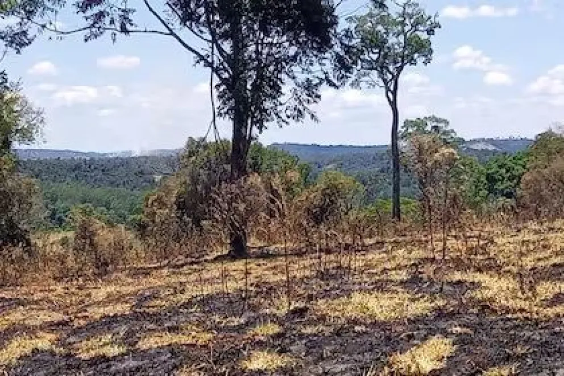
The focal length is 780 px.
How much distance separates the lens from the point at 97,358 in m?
7.13

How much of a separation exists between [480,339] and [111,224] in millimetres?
15054

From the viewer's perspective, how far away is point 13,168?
2616 cm

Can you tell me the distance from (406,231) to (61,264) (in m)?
8.04

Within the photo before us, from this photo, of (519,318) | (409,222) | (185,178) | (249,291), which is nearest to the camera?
(519,318)

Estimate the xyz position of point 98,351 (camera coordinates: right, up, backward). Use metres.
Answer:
(-1.75, -1.55, -7.42)

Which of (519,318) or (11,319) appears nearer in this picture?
(519,318)

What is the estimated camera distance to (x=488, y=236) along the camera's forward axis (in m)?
14.1

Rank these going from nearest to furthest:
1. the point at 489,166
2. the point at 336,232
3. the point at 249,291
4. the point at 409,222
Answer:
the point at 249,291
the point at 336,232
the point at 409,222
the point at 489,166

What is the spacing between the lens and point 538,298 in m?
7.71

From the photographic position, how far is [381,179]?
144 ft

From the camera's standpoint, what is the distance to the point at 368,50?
1095 inches

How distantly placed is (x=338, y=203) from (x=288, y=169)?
744 inches

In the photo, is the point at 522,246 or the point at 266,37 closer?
the point at 522,246

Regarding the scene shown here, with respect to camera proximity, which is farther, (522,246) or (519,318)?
(522,246)

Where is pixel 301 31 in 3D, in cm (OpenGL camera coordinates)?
(38, 315, -1569)

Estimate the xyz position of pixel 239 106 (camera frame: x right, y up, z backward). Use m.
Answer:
(-0.85, 1.63, -15.49)

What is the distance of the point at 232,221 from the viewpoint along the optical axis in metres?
14.4

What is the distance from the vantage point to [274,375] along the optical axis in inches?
230

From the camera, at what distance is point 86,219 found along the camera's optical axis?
671 inches

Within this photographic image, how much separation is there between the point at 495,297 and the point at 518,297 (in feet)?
0.75

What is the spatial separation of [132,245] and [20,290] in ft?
19.0

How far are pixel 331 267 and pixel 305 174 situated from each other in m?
40.3
